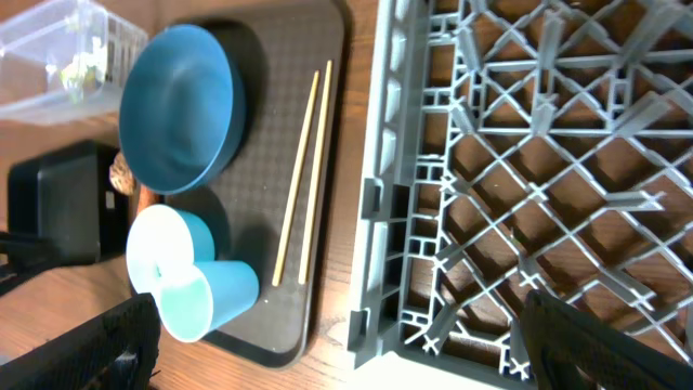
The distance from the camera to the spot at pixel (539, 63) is 10.8 inches.
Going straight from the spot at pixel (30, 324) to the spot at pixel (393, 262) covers 28.1 inches.
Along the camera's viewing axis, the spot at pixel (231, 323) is 16.7 inches out.
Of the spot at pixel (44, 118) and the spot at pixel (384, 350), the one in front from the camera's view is the spot at pixel (384, 350).
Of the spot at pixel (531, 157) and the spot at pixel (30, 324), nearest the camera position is the spot at pixel (531, 157).
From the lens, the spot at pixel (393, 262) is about 12.5 inches away.
